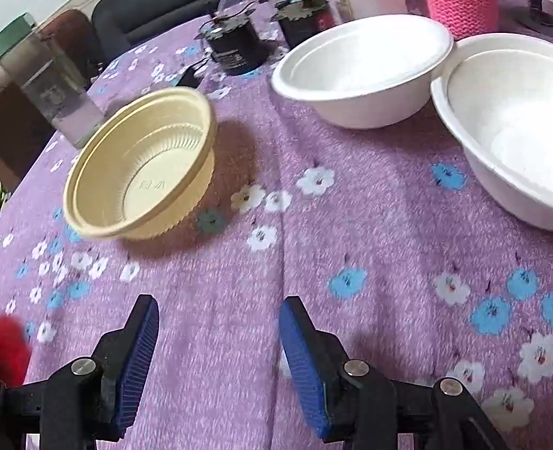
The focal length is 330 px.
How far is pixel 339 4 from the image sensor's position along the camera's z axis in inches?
11.44

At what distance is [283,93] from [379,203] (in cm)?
9.0

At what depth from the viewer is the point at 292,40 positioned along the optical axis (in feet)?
0.97

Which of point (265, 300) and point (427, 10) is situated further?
point (427, 10)

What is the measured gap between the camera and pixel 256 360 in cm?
16.3

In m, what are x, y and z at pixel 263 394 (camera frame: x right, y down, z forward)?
(-0.004, 0.085, 0.151)

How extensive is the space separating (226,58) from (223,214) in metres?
0.20

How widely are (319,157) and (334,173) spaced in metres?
0.02

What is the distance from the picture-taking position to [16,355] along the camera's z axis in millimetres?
211

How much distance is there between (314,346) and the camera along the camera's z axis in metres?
0.09

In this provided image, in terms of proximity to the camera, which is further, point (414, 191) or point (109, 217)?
point (109, 217)

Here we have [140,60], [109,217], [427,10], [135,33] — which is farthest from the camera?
[135,33]

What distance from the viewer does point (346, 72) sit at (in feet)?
0.81

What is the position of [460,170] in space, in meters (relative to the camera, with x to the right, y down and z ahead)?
(0.118, -0.033, 0.185)

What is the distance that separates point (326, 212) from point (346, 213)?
0.50 inches

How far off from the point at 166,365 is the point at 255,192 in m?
0.13

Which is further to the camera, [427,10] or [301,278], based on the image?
[427,10]

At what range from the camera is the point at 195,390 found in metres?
0.16

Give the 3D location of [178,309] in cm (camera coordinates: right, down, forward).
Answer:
(-6.0, 5.3, 19.6)

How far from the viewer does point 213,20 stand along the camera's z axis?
0.32 metres

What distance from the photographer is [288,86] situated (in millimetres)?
202

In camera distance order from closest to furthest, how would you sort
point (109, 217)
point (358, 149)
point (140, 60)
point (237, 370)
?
point (237, 370)
point (358, 149)
point (109, 217)
point (140, 60)

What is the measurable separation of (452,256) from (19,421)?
0.628ft
